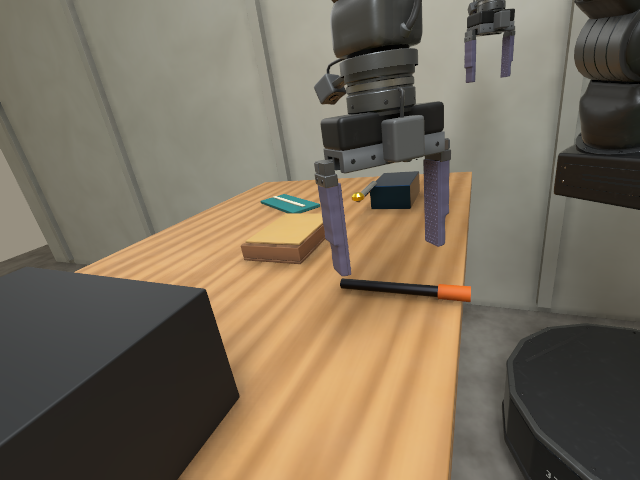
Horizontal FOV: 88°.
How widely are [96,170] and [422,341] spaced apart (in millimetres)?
2702

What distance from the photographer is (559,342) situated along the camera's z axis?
98.5 centimetres

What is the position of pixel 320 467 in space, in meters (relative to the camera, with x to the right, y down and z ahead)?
(0.000, 0.180, 0.260)

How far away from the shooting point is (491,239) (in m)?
1.46

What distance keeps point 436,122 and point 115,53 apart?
2.23m

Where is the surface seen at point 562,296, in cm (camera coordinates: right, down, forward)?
(105.7, 24.6, 143.2)

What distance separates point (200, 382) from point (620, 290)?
5.544 feet

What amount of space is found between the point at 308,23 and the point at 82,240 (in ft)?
8.54

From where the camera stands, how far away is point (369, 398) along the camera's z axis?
31.3 cm

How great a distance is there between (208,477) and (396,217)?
616 millimetres

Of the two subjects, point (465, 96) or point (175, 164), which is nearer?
point (465, 96)

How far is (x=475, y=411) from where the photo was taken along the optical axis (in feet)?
3.58

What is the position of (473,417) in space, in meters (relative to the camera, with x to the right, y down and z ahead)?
(0.501, 0.579, 1.072)

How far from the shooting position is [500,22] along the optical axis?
0.80 metres

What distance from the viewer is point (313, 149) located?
1625 mm

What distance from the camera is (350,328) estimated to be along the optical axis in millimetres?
414

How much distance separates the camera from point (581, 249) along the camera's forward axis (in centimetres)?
133.1

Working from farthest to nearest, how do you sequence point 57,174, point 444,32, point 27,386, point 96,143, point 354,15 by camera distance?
point 57,174 > point 96,143 > point 444,32 > point 354,15 > point 27,386

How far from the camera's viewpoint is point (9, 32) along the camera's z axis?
84.84 inches

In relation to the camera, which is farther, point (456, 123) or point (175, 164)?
point (175, 164)

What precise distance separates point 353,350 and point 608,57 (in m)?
0.55

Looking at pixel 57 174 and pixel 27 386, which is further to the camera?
pixel 57 174

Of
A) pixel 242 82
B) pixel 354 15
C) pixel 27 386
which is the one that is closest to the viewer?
pixel 27 386
